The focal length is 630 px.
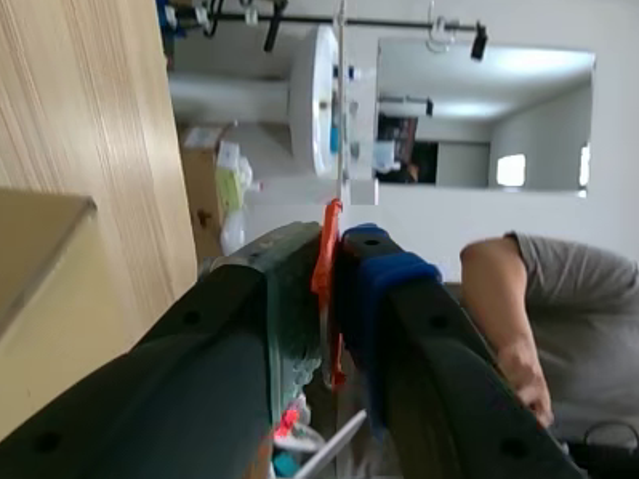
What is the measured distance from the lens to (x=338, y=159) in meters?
2.514

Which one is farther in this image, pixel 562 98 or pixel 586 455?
pixel 562 98

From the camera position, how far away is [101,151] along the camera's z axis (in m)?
0.427

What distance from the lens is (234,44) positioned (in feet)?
7.994

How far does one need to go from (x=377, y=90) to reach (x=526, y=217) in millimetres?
810

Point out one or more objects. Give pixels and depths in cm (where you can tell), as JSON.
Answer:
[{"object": "handle", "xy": [324, 281]}, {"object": "person", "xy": [591, 329], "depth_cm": 101.6}]

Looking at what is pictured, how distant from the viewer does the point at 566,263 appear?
0.994m

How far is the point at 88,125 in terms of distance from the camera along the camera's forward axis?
405mm

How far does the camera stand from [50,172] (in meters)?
0.362

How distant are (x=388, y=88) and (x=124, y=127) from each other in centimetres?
232.4

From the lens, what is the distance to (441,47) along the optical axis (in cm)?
253.8

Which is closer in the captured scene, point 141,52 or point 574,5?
point 141,52

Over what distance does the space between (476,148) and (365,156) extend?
0.517m

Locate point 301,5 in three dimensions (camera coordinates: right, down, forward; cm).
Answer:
(-6.8, -94.8, 253.5)

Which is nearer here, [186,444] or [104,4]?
[186,444]

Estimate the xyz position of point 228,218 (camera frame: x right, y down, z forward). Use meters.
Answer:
(-0.312, -0.074, 2.241)

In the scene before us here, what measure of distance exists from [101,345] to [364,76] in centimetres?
244.8

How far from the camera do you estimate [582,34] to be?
2.402 m
